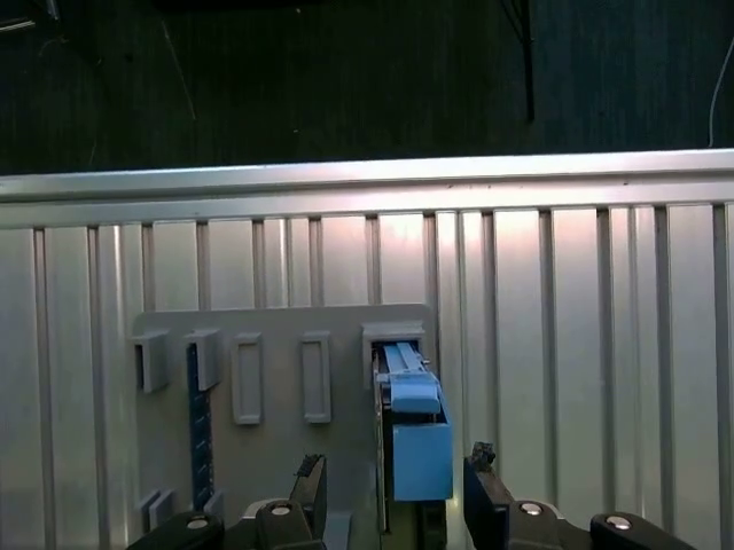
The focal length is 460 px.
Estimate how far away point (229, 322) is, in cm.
30.8
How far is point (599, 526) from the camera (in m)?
0.098
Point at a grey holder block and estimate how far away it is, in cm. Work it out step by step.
Position in the image: (314, 343)
Endpoints: (314, 331), (318, 423)
Apparent size = sqrt((318 - 314)^2 + (423 - 331)^2) = 92 px
Real size: about 6.0 cm
Depth = focal length * real size / apparent size = 460 * 6.0 / 92 = 30.0 cm
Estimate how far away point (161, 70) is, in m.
1.142
